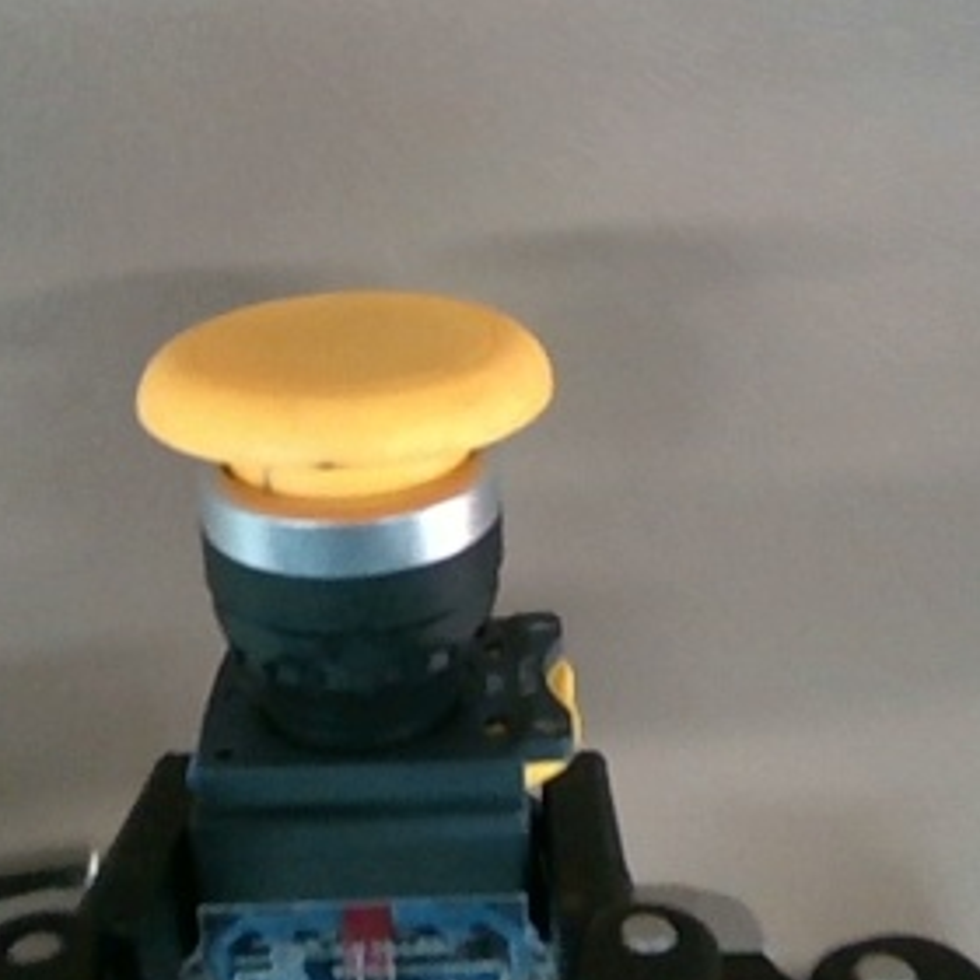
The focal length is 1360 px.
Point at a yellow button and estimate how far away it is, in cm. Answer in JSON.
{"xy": [351, 390], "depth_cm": 12.3}
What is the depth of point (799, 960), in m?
0.225
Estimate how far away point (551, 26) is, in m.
0.174
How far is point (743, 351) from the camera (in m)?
0.189
